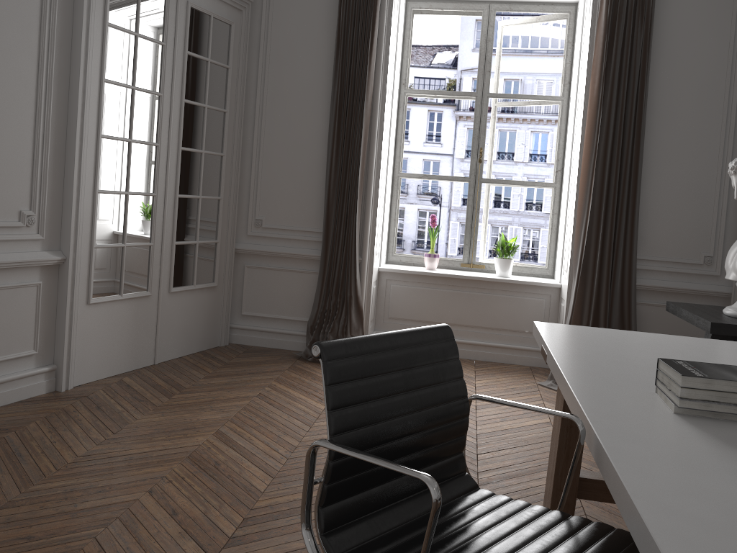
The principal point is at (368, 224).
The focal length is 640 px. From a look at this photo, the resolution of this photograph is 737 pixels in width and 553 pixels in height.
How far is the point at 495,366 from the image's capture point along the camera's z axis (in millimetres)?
5068

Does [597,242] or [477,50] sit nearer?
[597,242]

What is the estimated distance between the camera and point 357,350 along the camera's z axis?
1449mm

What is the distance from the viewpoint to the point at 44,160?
3535mm

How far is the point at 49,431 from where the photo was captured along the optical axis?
310 centimetres

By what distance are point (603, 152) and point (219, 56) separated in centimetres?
290

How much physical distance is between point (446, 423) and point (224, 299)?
3664 mm

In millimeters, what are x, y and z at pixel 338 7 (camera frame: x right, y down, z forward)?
(-230, -1673, 4901)

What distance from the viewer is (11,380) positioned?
3.43m

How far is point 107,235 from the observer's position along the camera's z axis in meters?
3.93

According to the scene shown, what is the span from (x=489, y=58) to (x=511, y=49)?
9.89 feet

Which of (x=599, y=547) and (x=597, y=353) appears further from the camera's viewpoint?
(x=597, y=353)

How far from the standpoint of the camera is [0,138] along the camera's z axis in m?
3.30

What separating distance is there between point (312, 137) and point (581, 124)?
80.8 inches

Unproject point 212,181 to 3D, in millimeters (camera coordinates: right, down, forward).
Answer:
(-1176, -324, 4800)

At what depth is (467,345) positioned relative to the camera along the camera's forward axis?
5.23 meters

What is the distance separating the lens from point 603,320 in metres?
4.55

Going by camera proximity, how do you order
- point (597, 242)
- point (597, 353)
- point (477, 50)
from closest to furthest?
point (597, 353), point (597, 242), point (477, 50)

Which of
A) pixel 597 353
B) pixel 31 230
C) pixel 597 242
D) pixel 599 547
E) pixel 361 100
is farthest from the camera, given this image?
pixel 361 100

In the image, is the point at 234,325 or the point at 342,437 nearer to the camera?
the point at 342,437

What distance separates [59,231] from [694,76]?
4.38 m

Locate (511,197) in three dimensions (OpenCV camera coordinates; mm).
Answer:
(1857, -353, 8271)

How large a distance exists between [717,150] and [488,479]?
3083mm
